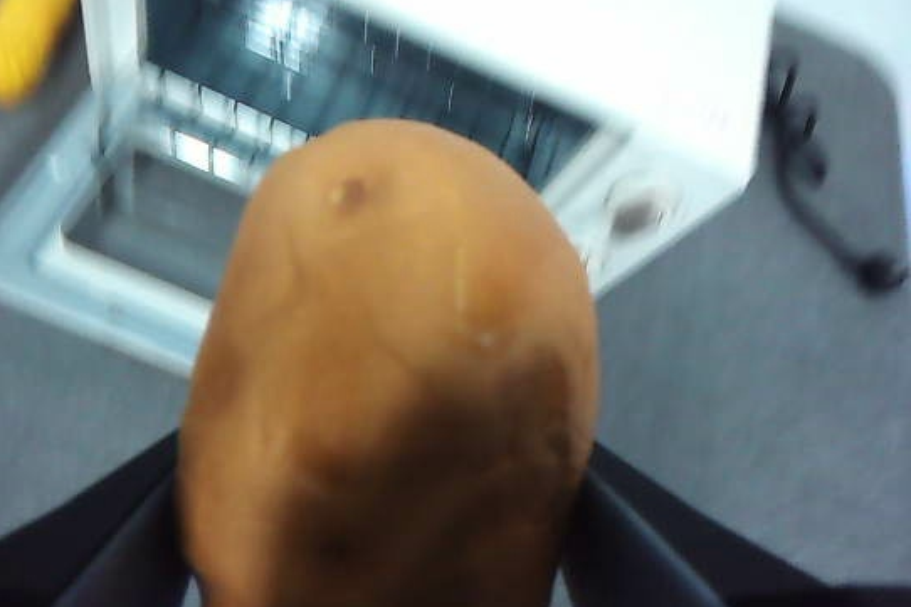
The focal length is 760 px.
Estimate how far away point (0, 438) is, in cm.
41.8
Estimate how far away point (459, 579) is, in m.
0.090
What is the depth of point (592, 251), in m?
0.467
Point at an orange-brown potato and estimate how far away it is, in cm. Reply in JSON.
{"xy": [385, 444], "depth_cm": 8.3}
